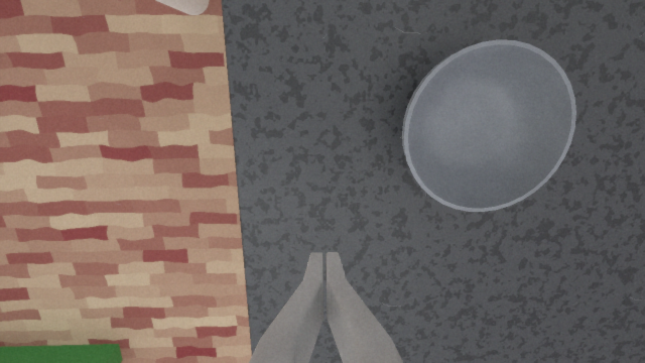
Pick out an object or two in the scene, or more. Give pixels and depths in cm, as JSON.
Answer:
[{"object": "bowl", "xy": [489, 125], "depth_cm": 30.2}]

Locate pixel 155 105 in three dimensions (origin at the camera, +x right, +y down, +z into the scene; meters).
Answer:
(-0.501, -0.229, 1.067)

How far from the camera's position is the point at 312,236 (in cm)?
33.4

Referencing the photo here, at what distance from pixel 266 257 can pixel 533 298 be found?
27.4cm

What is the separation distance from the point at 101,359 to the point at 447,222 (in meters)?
1.415

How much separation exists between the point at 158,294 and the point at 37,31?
0.895m

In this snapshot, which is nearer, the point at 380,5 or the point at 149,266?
the point at 380,5

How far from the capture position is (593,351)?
1.263 feet

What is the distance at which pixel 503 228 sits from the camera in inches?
13.25

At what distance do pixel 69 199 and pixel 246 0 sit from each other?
1181mm

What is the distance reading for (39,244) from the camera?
47.15 inches

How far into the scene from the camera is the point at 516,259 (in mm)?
347

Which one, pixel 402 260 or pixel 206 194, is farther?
pixel 206 194

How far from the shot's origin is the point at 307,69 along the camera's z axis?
28.8 cm

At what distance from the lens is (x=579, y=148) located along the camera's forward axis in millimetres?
314

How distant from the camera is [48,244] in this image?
47.18 inches

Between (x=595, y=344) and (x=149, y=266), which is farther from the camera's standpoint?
(x=149, y=266)

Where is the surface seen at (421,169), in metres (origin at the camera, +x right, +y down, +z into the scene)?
(0.080, -0.009, 0.287)
